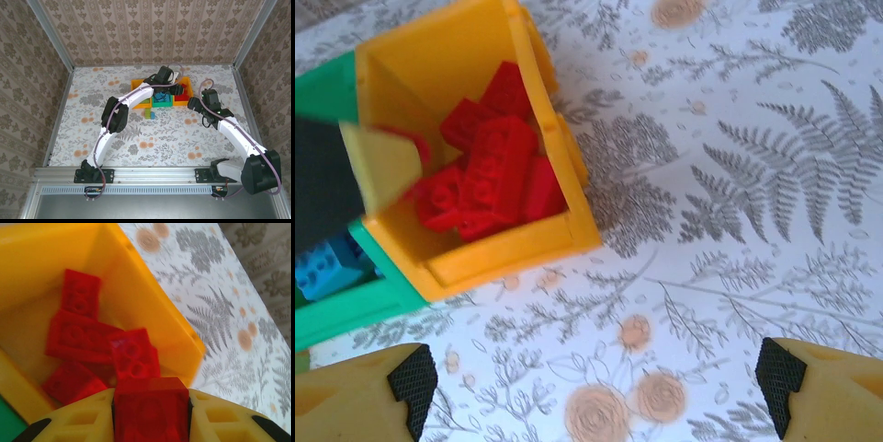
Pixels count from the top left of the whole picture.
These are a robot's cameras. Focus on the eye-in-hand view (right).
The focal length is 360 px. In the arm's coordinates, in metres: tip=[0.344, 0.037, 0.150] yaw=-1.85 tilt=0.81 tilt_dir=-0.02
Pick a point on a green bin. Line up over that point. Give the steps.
Green bin: at (350, 308)
Spot straight below the gripper: (653, 350)
Error right in the image ≈ -0.191 m
Error up in the image ≈ 0.028 m
Image right, in the arm's axes = (cos(yaw), sin(yaw)) = (cos(-1.85), sin(-1.85)) = (-0.276, -0.961)
Image up, in the arm's axes = (-sin(yaw), cos(yaw)) = (0.961, -0.276)
Move = error right × image right + error up × image up = -0.191 × (-0.276, -0.961) + 0.028 × (0.961, -0.276) = (0.080, 0.176) m
Target = tip + move = (0.344, 0.037) + (0.080, 0.176) = (0.424, 0.213) m
Distance to move = √(0.080² + 0.176²) = 0.193 m
Lined up already (within 0.02 m)? 0.193 ≥ 0.02, so no
